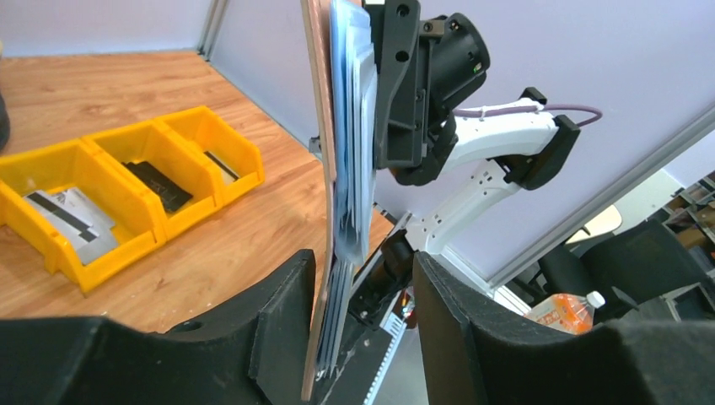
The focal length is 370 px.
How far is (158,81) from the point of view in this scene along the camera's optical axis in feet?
2.621

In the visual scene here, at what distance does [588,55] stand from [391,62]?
0.669m

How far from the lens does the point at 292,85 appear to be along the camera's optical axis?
976 millimetres

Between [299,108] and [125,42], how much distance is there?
41.7 cm

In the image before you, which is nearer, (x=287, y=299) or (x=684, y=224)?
(x=287, y=299)

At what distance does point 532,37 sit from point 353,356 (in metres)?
0.687

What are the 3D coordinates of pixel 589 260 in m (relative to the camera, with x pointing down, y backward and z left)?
(0.375, -2.511, -1.571)

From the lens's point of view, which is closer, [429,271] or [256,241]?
[429,271]

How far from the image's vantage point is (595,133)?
0.734 m

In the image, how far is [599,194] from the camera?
0.772 meters

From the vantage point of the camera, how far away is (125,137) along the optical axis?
566 mm

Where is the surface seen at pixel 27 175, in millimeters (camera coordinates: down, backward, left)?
(-40, -463, 433)

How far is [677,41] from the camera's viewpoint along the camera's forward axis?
630 millimetres

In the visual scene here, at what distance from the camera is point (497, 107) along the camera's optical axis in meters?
0.448

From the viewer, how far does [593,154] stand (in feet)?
2.464

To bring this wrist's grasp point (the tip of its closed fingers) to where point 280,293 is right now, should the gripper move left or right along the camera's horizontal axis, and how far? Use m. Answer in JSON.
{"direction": "left", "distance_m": 0.021}

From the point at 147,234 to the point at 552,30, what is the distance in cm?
78.8

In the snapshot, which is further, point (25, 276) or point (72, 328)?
point (25, 276)

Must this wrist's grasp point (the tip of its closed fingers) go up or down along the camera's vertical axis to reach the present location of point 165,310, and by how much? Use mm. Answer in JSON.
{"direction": "down", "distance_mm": 121}

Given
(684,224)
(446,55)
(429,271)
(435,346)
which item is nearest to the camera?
(435,346)

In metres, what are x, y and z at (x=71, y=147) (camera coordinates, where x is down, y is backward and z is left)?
(-0.080, -0.490, 0.399)

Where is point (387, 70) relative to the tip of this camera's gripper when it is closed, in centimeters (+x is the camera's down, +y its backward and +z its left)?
(-9.4, -5.3, -1.4)

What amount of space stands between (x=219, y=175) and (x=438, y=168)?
1.287 feet

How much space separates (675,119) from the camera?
67.3cm

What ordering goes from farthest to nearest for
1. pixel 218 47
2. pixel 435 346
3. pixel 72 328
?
pixel 218 47 > pixel 435 346 > pixel 72 328

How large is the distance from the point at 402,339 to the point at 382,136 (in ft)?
1.897

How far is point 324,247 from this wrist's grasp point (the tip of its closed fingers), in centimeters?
58.6
